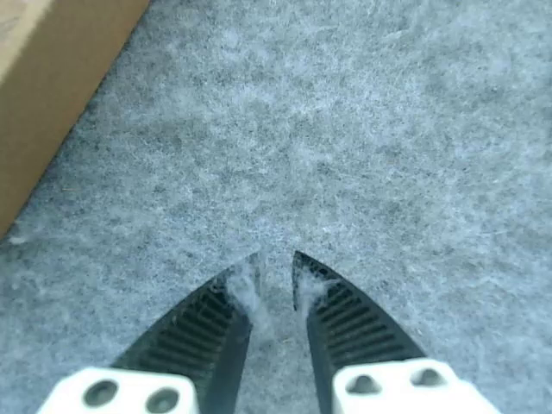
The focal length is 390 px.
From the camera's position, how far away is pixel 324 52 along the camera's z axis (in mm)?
138

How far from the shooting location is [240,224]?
0.443 ft

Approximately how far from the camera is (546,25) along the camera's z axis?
0.136 meters

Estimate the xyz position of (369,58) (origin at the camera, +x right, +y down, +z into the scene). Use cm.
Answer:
(3.3, -5.2, 13.7)

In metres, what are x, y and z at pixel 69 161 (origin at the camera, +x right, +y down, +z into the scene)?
(-0.073, -0.016, 0.139)

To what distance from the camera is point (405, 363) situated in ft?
0.261

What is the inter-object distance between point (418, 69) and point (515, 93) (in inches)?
1.33

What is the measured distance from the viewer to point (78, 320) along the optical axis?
135 mm

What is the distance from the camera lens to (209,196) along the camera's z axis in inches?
5.36

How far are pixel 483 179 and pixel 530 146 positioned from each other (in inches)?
0.78

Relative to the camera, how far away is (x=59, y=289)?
13.6 centimetres

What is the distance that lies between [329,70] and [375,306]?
83 millimetres

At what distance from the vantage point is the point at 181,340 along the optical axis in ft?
0.303

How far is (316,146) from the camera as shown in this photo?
13.6cm

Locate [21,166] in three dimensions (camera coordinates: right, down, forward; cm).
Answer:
(-8.2, -1.3, 12.7)

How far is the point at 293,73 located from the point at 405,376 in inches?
4.05

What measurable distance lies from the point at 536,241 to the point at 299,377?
9.1 cm

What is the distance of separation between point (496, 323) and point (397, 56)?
3.79 inches
